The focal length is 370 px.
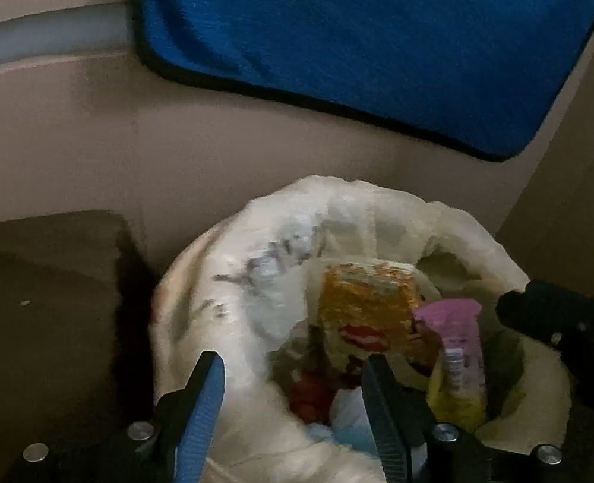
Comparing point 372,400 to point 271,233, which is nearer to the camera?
point 372,400

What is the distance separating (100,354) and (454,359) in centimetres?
19.5

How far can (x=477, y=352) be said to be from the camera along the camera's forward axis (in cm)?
19.5

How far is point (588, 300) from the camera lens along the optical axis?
0.517ft

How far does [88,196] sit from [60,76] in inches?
3.40

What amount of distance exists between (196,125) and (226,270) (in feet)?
0.326

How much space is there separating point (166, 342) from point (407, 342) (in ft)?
0.527

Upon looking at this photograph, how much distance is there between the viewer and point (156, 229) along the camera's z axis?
0.843 feet

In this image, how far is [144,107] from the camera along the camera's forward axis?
19.3cm

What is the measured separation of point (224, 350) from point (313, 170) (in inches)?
6.33

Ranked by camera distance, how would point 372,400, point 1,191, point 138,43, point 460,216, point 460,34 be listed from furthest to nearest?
point 460,216, point 460,34, point 1,191, point 138,43, point 372,400

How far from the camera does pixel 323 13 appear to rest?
0.178m

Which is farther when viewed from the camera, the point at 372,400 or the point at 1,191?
the point at 1,191

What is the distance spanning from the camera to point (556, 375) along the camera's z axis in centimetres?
16.5

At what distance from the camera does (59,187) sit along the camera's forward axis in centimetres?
20.5

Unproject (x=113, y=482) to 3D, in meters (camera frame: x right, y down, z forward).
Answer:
(-0.036, 0.046, 0.053)

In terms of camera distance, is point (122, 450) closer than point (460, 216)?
Yes

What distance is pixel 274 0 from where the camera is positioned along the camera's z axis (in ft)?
0.542

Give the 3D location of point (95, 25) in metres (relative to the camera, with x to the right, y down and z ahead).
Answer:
(-0.110, -0.121, 0.154)

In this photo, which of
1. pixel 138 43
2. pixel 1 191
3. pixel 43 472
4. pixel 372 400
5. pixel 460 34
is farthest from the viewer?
pixel 460 34

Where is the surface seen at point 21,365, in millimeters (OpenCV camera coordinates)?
(-138, 60, 137)

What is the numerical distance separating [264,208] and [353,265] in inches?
2.87

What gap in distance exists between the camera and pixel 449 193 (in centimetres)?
33.2
